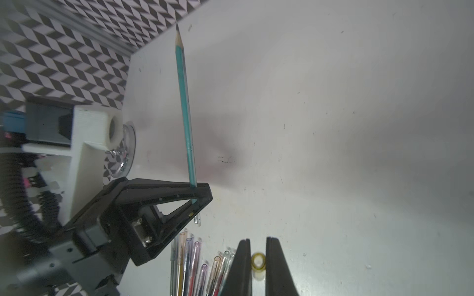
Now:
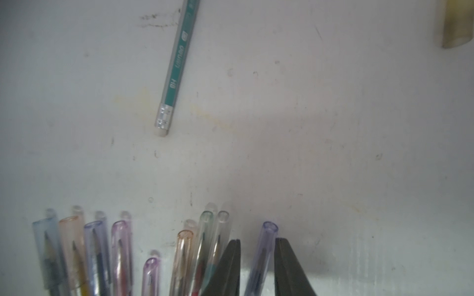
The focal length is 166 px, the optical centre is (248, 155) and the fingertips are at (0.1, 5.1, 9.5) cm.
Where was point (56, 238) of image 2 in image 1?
[177, 240]
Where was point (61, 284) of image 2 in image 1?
[175, 261]
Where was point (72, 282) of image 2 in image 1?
[178, 261]
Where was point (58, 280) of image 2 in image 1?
[174, 258]
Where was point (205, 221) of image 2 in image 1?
[225, 256]
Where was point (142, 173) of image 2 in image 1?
[208, 222]
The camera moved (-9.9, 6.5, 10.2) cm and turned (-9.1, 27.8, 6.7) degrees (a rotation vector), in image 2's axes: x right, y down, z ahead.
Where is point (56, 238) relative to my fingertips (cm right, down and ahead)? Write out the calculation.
Match in image 1: (177, 240)
Lens distortion: small, but non-square pixels can throw off triangulation
Estimated depth: about 12.6 cm
Right of the camera: about -14.8 cm
Down from the camera: about 5.9 cm
From the fingertips = (right, down, depth) - fingertips = (-14.8, 5.9, 12.6) - (0.1, 5.1, 9.5) = (-14.9, 0.8, 3.1) cm
If I closed now, would that point be between the fingertips? no
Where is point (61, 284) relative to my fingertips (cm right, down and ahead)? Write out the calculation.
Match in image 1: (175, 261)
Lens distortion: small, but non-square pixels can throw off triangulation
Estimated depth: about 12.5 cm
Right of the camera: about -14.3 cm
Down from the camera: about 9.1 cm
From the fingertips = (right, down, depth) - fingertips = (-14.3, 9.1, 12.5) - (0.1, 5.1, 9.5) = (-14.4, 4.0, 3.0) cm
If I closed now, would that point be between the fingertips? no
